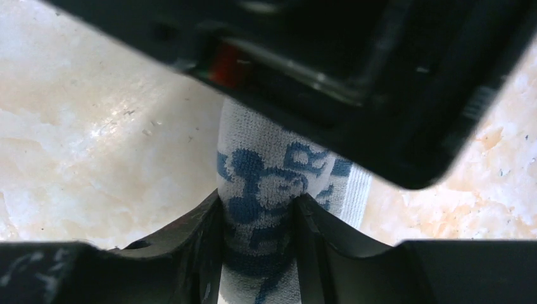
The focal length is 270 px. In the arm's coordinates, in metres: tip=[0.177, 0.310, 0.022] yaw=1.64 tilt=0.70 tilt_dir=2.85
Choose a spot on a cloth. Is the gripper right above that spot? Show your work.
Cloth: at (275, 167)
Where the gripper would land: (261, 191)
Error right in the image ≈ -0.004 m
Error up in the image ≈ 0.021 m
Image right, in the arm's axes = (cos(yaw), sin(yaw)) = (cos(1.64), sin(1.64)) = (-0.069, 0.998)
Image up, in the arm's axes = (-sin(yaw), cos(yaw)) = (-0.998, -0.069)
Move = error right × image right + error up × image up = -0.004 × (-0.069, 0.998) + 0.021 × (-0.998, -0.069) = (-0.021, -0.005) m
Goal = tip + move = (0.177, 0.310) + (-0.021, -0.005) = (0.156, 0.305) m
Length of the move = √((-0.021)² + (-0.005)²) = 0.022 m
Lined up (within 0.02 m)? 0.022 ≥ 0.02, so no
